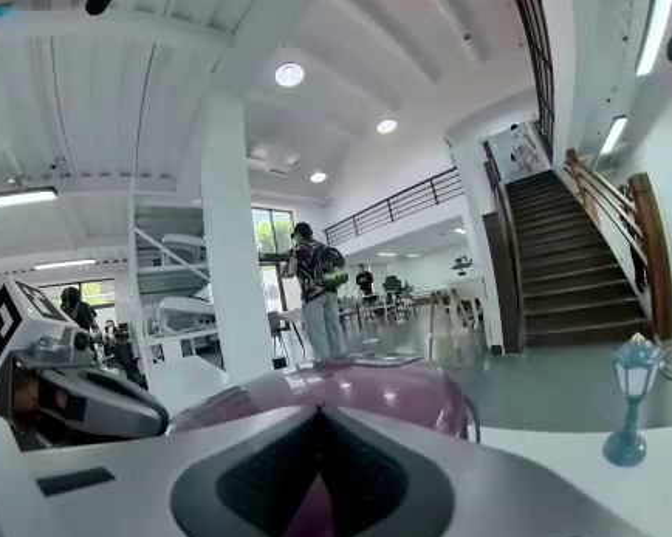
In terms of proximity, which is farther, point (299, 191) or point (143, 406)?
point (299, 191)

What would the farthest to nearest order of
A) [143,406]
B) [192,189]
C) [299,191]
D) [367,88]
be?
1. [299,191]
2. [367,88]
3. [192,189]
4. [143,406]

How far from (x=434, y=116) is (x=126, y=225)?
8.063 meters

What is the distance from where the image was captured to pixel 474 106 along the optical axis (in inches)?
209.35

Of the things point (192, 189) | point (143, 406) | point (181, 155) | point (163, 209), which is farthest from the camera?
point (192, 189)

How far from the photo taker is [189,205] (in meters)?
1.405

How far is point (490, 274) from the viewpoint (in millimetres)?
1976

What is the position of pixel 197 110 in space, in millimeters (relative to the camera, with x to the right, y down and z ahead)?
(-1211, -1448, 1718)

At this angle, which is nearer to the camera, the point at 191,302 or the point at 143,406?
the point at 143,406

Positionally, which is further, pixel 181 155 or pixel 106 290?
pixel 106 290

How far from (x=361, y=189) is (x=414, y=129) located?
2.585 meters

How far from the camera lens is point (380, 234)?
7.509 meters

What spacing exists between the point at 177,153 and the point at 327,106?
5041 mm

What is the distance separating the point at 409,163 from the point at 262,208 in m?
5.040

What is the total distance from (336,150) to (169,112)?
6.889 meters

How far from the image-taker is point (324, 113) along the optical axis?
6075mm

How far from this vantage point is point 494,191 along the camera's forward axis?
3497 mm

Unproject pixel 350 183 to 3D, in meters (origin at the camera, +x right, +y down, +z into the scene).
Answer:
(0.534, -3.045, 8.203)

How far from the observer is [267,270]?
771.2 centimetres

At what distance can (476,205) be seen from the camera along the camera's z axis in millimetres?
2044

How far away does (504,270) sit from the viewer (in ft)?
6.229

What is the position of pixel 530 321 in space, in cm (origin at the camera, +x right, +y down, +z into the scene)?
(195.5, 48.3, 194.3)

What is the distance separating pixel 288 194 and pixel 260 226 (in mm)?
1721
